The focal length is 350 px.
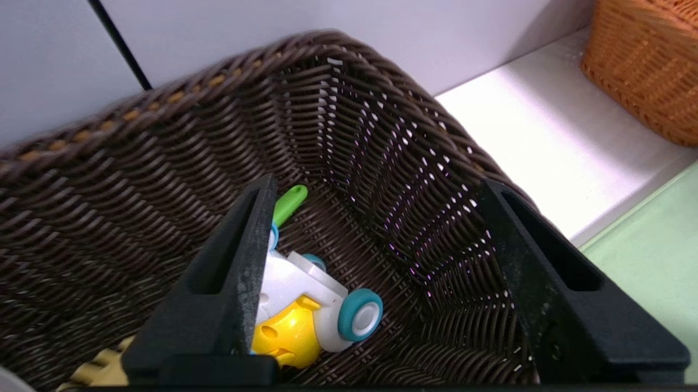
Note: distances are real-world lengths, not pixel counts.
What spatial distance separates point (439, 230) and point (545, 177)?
152mm

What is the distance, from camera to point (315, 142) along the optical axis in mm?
227

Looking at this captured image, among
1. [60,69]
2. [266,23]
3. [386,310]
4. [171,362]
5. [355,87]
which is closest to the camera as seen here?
[171,362]

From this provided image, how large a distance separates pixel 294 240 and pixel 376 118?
0.318 feet

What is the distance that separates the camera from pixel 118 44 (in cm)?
14.3

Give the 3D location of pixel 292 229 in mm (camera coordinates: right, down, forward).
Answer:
(-38, 21, 237)

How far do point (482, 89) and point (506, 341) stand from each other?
0.837 feet

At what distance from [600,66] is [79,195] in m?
0.403

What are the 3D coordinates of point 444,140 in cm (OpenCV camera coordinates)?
(4.4, -2.7, 16.2)

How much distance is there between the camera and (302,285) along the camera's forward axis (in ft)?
0.490

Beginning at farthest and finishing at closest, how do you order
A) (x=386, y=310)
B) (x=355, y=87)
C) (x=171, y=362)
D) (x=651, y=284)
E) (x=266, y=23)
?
(x=651, y=284), (x=386, y=310), (x=355, y=87), (x=266, y=23), (x=171, y=362)

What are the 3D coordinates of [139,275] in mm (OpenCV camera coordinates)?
(-129, 48, 216)

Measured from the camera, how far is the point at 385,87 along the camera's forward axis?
17.7 cm

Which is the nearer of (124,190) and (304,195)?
(124,190)

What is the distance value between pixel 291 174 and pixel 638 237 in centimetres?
25.7

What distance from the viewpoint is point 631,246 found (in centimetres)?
25.2

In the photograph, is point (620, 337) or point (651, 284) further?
point (651, 284)

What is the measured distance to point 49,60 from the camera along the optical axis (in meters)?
0.131

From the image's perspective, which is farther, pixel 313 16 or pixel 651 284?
pixel 651 284

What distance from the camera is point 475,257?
17.0 cm

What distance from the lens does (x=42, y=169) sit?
0.147 metres

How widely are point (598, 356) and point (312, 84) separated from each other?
175 millimetres

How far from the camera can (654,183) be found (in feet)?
0.911
